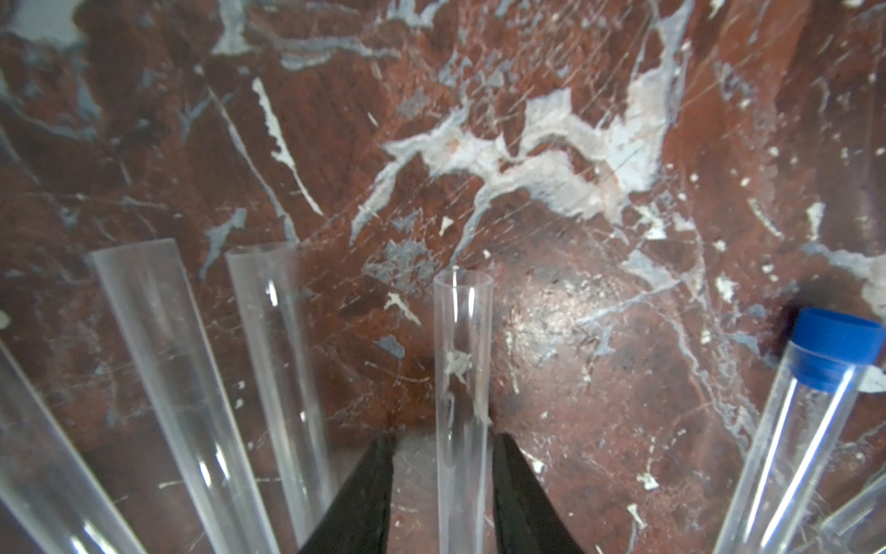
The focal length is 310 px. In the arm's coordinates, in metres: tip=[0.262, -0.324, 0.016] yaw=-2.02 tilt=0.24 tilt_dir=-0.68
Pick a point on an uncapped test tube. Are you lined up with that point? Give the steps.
Uncapped test tube: at (462, 384)
Spot straight below the gripper: (441, 439)
Offset right in the image ≈ 0.007 m
Offset up in the image ≈ 0.019 m
Image right, in the arm's axes = (cos(yaw), sin(yaw)) = (cos(-2.02), sin(-2.02)) = (-0.434, -0.901)
Image up, in the arm's axes = (-sin(yaw), cos(yaw)) = (0.901, -0.434)
Move = offset right × image right + offset up × image up = 0.007 × (-0.434, -0.901) + 0.019 × (0.901, -0.434) = (0.014, -0.015) m
New position = tip + move = (0.262, -0.324) + (0.014, -0.015) = (0.276, -0.339) m
Length of the move = √(0.014² + (-0.015)²) = 0.021 m
Lined up (within 0.02 m)? 0.021 ≥ 0.02, so no
